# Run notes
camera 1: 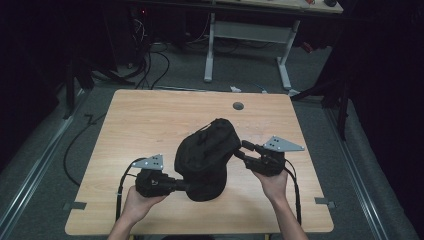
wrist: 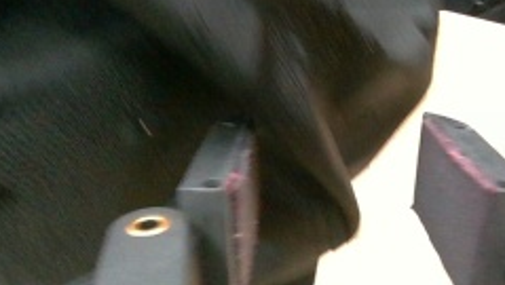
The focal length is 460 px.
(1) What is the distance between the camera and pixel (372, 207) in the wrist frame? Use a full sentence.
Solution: The depth of pixel (372, 207) in the wrist frame is 29.9 cm.
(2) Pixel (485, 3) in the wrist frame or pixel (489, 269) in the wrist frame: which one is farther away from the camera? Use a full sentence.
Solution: Ranking pixel (485, 3) in the wrist frame and pixel (489, 269) in the wrist frame by depth, the farther comes out as pixel (485, 3) in the wrist frame.
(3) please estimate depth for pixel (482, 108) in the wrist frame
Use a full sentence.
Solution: Along the camera's viewing axis, pixel (482, 108) in the wrist frame is 35.9 cm out.
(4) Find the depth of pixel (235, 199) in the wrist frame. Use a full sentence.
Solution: The camera is separated from pixel (235, 199) in the wrist frame by 8.0 cm.
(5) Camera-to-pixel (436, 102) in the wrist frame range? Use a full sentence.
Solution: Pixel (436, 102) in the wrist frame has a depth from the camera of 37.7 cm.
